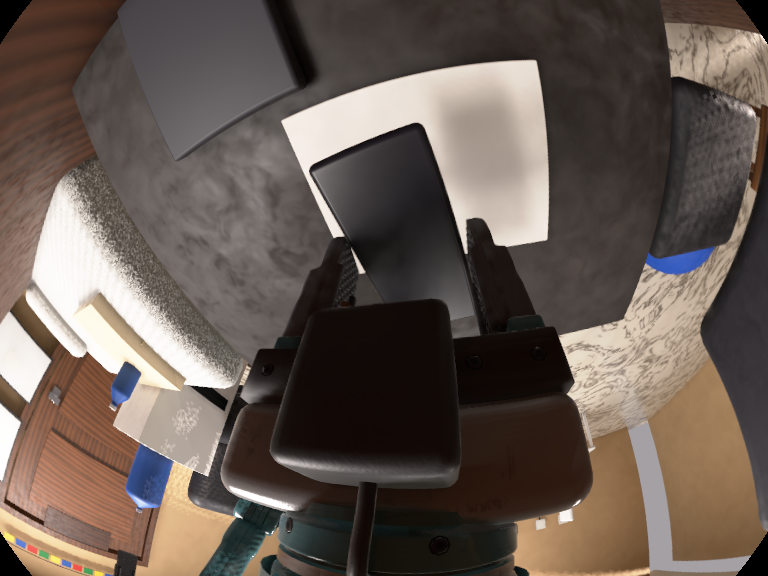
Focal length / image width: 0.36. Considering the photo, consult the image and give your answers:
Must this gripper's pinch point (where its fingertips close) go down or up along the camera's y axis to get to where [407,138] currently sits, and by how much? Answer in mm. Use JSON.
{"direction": "up", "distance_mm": 42}

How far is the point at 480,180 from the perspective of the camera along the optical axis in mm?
219

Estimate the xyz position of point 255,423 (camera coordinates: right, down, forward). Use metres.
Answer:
(-0.035, 0.037, 0.063)

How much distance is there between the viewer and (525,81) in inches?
6.06

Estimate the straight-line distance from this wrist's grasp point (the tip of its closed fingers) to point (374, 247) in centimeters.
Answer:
2.1

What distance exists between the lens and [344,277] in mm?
140

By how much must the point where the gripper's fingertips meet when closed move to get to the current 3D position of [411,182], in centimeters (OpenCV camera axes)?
(-0.1, -2.6, -3.4)

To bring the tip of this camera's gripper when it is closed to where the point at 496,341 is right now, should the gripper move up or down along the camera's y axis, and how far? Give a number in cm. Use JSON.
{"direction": "down", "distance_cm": 3.8}

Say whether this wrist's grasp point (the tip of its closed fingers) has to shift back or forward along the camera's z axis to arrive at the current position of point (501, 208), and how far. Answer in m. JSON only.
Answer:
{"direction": "forward", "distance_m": 0.079}

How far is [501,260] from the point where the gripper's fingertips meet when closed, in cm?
6.1

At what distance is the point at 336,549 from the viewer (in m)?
0.033

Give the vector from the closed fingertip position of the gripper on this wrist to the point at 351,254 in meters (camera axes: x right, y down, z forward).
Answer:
(-0.033, 0.004, 0.000)

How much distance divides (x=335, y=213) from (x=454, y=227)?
62mm

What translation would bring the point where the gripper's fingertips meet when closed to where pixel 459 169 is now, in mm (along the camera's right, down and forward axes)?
(51, -78, 59)

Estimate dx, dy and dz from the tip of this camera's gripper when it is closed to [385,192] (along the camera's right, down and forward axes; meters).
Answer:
(-0.014, -0.022, -0.029)

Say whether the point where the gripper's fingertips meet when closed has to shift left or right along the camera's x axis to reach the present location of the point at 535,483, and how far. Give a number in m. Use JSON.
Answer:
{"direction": "right", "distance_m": 0.016}

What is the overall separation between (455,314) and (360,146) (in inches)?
4.77

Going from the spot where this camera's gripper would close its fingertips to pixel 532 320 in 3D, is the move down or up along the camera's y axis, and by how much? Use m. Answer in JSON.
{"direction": "down", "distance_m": 0.034}

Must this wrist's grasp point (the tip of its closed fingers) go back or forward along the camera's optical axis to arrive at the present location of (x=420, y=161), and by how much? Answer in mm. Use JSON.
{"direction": "back", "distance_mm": 41}

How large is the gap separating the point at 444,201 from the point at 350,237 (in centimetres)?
5.3
